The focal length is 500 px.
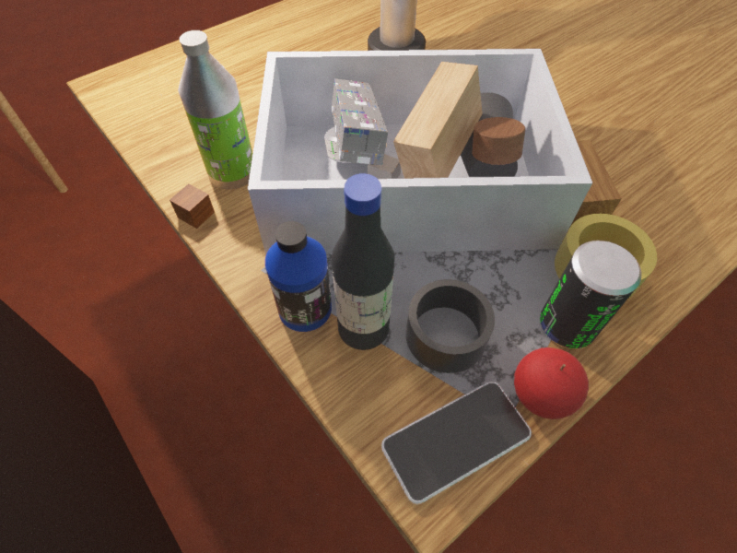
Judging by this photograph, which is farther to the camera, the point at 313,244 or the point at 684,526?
the point at 684,526

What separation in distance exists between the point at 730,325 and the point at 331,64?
1487mm

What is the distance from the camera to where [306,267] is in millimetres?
503

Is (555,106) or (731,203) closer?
(555,106)

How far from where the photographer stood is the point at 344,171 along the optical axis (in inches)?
28.83

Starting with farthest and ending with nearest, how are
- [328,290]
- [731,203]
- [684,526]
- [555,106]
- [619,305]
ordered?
[684,526] → [731,203] → [555,106] → [328,290] → [619,305]

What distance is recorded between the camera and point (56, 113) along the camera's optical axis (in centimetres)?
207.6

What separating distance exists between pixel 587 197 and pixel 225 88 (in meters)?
0.466

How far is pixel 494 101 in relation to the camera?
0.685 m

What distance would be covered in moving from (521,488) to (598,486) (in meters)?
0.194

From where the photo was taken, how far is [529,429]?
0.517m

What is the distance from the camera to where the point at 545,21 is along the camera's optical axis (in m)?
0.969

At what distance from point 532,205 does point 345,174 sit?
274 mm

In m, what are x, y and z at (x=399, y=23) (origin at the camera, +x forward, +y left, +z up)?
(0.821, -0.050, 0.411)

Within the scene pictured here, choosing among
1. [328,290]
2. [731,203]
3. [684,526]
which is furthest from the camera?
[684,526]

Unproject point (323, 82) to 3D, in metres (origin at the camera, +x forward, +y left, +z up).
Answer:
(0.726, 0.064, 0.279)

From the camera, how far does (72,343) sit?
1.488m

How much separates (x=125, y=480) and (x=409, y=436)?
0.873 metres

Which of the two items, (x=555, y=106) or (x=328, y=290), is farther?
(x=555, y=106)

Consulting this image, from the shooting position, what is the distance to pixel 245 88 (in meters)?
0.846

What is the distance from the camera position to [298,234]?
487 millimetres

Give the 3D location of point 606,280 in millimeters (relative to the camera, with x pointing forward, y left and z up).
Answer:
(484, -228, -4)

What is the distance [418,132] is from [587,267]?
239 mm
